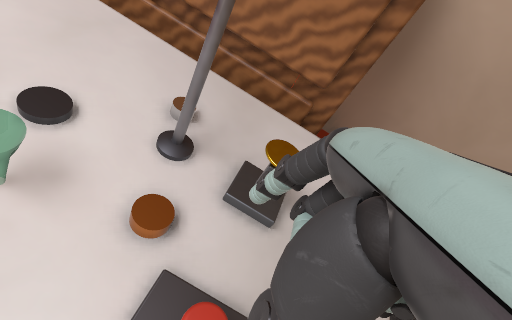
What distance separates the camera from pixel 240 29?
2.026 feet

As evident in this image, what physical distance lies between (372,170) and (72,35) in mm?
585

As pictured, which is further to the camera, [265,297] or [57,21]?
[57,21]

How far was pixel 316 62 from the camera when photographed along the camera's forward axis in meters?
0.606

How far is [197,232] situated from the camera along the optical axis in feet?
1.218

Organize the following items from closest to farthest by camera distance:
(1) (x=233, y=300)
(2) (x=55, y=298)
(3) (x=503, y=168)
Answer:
(2) (x=55, y=298) < (1) (x=233, y=300) < (3) (x=503, y=168)

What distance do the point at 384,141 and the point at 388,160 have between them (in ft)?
0.040

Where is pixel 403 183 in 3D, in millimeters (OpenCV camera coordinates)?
(35, 6, 70)

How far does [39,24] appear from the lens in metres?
0.488

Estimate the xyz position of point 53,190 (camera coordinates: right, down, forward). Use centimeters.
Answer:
(-22.5, 3.4, 33.0)

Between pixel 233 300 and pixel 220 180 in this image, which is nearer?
pixel 233 300

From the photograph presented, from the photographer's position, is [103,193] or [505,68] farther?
[505,68]

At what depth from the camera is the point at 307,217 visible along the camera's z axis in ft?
0.510

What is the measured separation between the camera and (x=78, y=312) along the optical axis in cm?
27.1

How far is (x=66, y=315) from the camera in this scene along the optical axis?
266 millimetres

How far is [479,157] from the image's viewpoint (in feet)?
3.740

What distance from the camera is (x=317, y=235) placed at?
0.257ft

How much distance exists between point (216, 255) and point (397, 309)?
0.894ft

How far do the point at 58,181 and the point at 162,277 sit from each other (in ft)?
0.536

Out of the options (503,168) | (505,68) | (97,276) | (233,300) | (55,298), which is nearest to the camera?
(55,298)

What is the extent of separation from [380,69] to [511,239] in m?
1.152

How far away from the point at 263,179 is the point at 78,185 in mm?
265

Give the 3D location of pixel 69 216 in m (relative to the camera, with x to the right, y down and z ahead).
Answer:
(-0.201, 0.061, 0.320)
